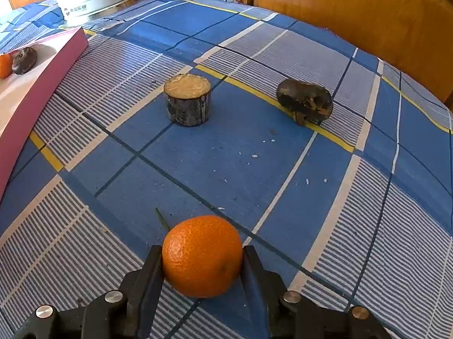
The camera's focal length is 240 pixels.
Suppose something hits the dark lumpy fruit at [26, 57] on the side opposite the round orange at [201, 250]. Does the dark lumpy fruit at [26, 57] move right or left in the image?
right

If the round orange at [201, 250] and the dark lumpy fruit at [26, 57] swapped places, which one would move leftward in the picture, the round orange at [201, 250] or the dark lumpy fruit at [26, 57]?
the round orange

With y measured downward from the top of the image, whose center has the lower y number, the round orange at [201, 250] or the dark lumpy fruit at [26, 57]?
the dark lumpy fruit

